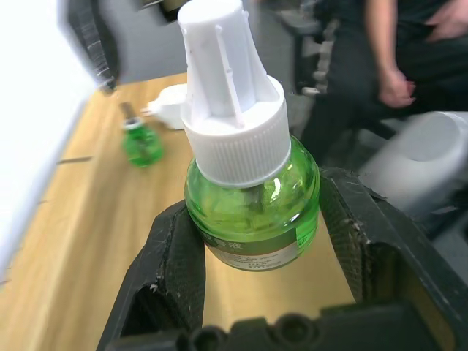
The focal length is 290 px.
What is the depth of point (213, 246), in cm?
8.4
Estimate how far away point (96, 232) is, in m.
0.288
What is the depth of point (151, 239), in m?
0.074
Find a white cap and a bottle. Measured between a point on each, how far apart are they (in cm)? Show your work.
White cap: at (235, 115), depth ≈ 6.5 cm
Bottle: at (252, 184), depth ≈ 7.1 cm
Gap across the image ≈ 1.6 cm
Depth gap = 7.1 − 6.5 = 0.6 cm
Straight-line distance = √(gap across the image² + depth gap²) = √(1.6² + 0.6²) = 1.7 cm
